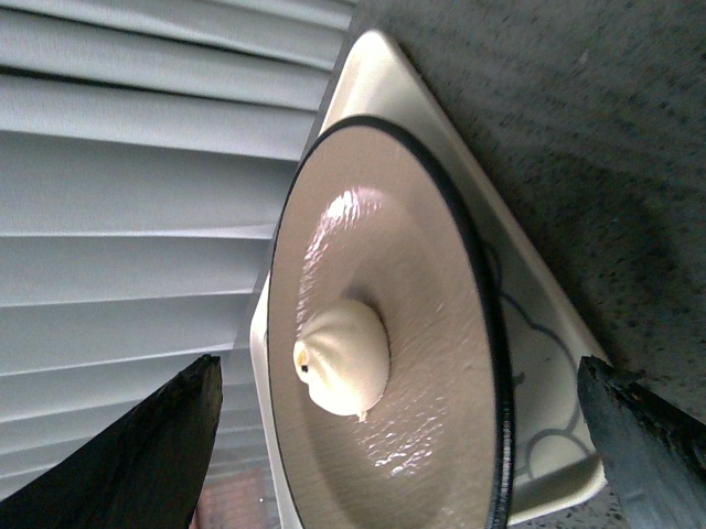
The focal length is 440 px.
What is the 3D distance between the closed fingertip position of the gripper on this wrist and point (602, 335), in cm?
8.2

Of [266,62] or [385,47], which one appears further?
[266,62]

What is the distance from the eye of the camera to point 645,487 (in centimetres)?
7.9

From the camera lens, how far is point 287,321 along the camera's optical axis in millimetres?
294

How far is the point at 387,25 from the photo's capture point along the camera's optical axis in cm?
25.8

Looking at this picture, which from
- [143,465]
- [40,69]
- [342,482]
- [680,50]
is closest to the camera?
[143,465]

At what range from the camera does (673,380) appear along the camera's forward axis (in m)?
0.122

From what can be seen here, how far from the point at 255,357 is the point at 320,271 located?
0.287 metres

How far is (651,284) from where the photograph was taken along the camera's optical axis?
12.6 centimetres

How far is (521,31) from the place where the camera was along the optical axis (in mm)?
169

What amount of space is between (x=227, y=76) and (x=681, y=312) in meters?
0.298

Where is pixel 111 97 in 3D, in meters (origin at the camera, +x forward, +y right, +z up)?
(0.307, -0.170, 0.122)

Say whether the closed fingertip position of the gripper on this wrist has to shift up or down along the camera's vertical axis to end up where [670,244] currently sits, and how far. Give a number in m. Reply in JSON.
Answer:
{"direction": "up", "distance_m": 0.030}

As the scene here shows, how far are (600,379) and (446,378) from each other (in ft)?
0.258

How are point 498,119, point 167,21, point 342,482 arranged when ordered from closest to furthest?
point 498,119
point 342,482
point 167,21

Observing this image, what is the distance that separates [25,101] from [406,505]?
34.7 centimetres

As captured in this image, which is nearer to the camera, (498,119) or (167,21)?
(498,119)

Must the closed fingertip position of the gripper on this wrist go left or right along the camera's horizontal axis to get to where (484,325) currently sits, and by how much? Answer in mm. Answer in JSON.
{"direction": "right", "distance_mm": 28}

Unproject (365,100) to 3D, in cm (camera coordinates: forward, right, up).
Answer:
(26.7, 0.7, 10.3)

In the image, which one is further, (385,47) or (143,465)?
(385,47)

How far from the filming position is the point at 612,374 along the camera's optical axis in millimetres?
90

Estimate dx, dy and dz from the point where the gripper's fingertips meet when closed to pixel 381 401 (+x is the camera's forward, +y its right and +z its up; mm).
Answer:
(115, 6, -42)

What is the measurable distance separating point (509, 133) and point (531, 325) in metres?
0.076

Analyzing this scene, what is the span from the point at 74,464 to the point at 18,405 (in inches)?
29.24

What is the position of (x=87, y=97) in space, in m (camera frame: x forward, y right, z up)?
(0.305, -0.186, 0.121)

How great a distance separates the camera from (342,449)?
0.804ft

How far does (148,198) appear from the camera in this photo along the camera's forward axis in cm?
39.5
